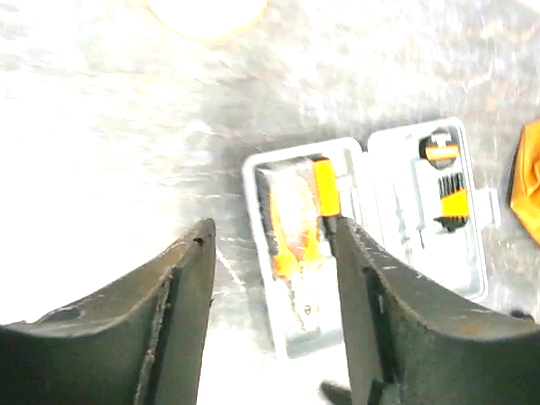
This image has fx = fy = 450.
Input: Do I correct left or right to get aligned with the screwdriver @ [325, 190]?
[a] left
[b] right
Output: [b] right
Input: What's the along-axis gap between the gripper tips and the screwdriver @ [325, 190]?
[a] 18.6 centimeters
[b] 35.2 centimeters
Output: [a] 18.6 centimeters
